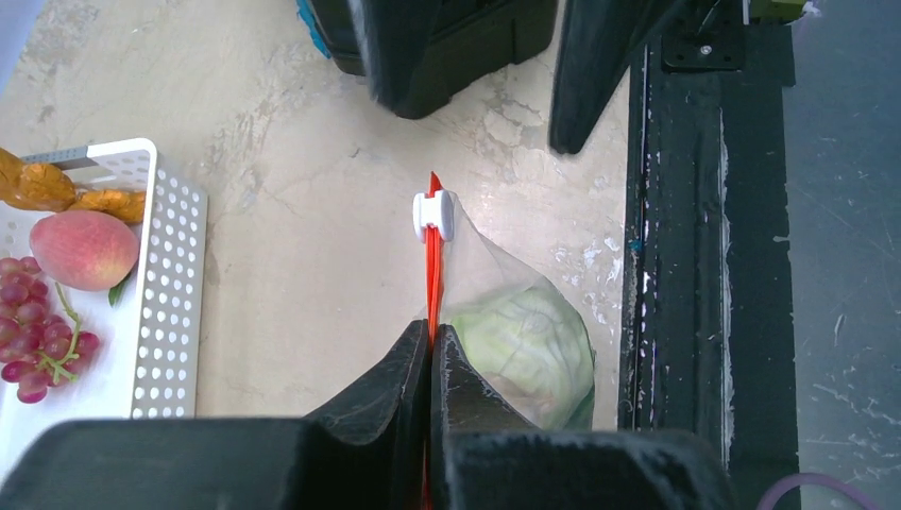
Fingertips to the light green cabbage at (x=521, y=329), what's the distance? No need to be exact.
approx. 11 cm

